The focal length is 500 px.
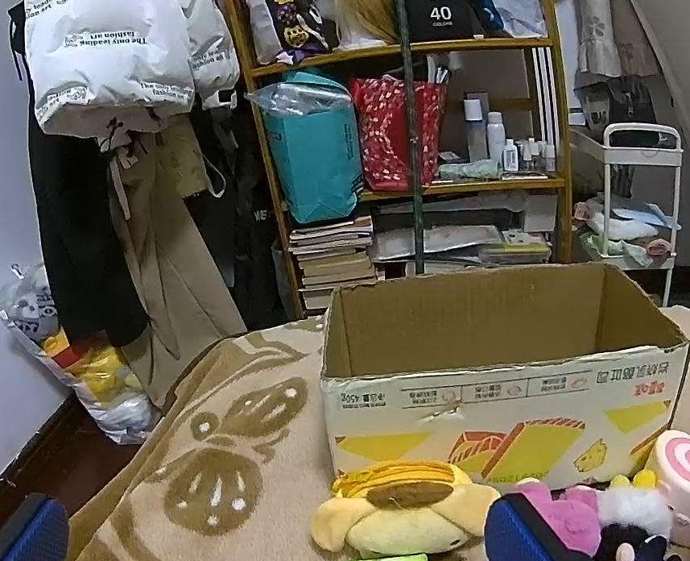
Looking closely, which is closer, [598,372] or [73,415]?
[598,372]

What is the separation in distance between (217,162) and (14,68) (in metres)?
0.607

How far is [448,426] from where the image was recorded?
28.8 centimetres

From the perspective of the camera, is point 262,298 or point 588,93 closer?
point 588,93

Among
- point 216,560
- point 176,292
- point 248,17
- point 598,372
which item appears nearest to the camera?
point 598,372

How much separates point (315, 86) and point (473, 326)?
0.753 metres

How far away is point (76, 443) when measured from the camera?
111.8 centimetres

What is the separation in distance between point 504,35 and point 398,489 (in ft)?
3.368

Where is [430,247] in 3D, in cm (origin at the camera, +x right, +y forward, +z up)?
(20.0, 115.7, 7.9)

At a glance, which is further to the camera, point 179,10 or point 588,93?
point 588,93

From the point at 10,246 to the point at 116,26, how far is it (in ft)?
2.012

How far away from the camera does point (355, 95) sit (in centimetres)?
103.0

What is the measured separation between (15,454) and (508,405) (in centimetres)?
114.9

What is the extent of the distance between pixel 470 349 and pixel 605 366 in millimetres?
165

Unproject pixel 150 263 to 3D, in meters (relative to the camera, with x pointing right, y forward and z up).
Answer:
(-0.425, 1.036, 0.044)

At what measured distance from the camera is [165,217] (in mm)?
1028

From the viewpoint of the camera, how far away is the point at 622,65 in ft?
3.493

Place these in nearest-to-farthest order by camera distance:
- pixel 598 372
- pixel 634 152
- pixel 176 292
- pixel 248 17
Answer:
pixel 598 372, pixel 634 152, pixel 248 17, pixel 176 292

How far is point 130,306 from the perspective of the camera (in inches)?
39.08

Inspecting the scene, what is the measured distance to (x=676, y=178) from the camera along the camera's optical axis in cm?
86.3

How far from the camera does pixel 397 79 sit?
99.5 centimetres

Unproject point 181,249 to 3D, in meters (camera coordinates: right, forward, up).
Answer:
(-0.358, 1.057, 0.074)

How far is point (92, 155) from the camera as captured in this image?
0.877m
